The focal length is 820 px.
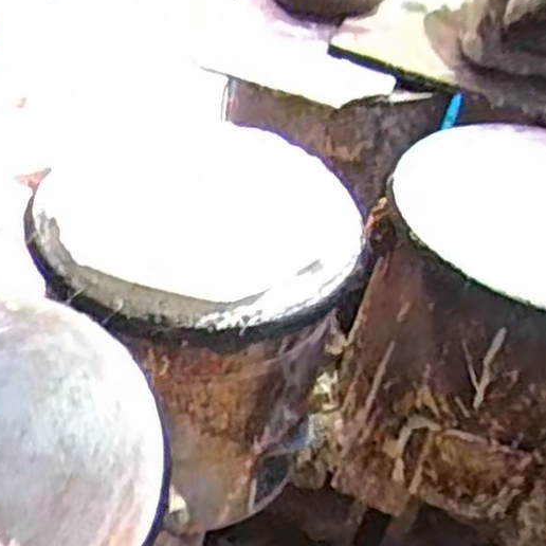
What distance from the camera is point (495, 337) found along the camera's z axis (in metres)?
0.97

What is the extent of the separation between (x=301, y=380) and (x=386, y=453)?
9.96 inches

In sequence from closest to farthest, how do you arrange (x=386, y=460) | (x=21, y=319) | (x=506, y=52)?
(x=21, y=319) < (x=386, y=460) < (x=506, y=52)

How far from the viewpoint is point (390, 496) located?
123.5 centimetres

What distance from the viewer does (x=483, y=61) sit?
1.22 meters

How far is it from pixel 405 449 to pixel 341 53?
0.60 m

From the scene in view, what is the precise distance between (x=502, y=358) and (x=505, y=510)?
0.989 ft

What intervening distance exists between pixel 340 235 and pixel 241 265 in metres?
0.12

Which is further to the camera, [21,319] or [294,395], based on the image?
[294,395]

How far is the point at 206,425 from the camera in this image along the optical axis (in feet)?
3.09

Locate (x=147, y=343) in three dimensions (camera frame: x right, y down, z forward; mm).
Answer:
(-130, 73, 841)

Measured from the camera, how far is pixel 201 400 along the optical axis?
89.9 centimetres

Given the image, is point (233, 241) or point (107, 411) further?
point (233, 241)

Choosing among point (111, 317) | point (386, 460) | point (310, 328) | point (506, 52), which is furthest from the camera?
point (506, 52)

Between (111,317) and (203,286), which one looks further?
(203,286)

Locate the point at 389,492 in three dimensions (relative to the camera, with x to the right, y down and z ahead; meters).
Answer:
(0.167, 0.319, 1.228)

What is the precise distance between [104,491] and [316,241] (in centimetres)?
39.8

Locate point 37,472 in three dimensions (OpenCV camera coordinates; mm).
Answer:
(-189, 160, 647)

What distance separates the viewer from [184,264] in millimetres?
980

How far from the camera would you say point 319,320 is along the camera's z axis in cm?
92.4

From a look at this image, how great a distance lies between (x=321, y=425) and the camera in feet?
4.17

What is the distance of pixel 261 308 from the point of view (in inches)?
33.37

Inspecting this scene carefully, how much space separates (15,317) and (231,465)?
1.250 ft
